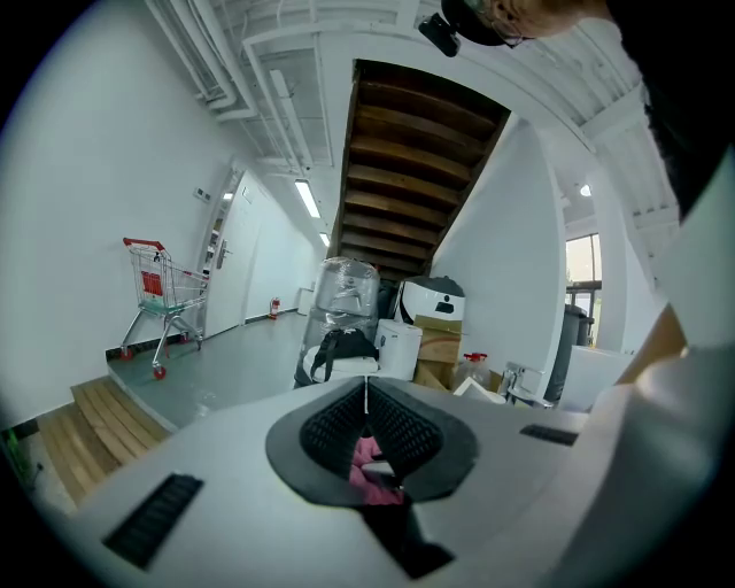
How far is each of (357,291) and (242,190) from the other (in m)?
1.85

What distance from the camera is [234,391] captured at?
0.98m

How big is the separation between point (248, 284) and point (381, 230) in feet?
7.00

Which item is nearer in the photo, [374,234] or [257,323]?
[374,234]

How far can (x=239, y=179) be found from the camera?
4.912 feet

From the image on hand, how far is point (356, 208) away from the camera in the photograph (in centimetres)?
183.6

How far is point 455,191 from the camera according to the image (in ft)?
5.00

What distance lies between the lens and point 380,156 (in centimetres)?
133.6

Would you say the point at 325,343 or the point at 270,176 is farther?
the point at 270,176

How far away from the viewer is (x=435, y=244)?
78.64 inches

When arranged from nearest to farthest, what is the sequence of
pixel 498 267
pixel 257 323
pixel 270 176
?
pixel 498 267 < pixel 270 176 < pixel 257 323

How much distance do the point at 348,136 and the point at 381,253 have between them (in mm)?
1479

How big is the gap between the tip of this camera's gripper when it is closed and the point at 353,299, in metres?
1.20

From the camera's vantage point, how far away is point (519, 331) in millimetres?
860

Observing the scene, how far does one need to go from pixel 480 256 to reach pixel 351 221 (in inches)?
55.54

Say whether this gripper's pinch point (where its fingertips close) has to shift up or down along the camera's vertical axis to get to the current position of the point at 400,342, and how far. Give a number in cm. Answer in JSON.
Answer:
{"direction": "down", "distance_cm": 23.7}

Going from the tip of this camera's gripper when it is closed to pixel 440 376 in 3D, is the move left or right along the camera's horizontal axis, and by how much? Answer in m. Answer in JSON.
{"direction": "right", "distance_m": 0.513}

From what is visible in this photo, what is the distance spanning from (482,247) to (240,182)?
2631mm

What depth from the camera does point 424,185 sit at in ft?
4.93

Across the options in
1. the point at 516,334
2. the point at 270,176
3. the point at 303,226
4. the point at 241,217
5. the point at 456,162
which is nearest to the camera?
the point at 516,334

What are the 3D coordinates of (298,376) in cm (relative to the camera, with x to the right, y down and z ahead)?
(-54.5, 67.2, 125.3)

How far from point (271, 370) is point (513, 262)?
7.233 ft

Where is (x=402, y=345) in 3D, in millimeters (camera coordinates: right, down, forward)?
(211, 306, 965)

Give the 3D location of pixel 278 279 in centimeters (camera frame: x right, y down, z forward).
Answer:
(-187.9, -27.5, 347.4)

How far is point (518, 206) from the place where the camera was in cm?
95.4

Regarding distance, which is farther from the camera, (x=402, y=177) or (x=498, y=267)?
(x=402, y=177)

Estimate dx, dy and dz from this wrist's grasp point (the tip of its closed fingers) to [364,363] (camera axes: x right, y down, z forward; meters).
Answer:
(-0.016, 0.351, 0.830)
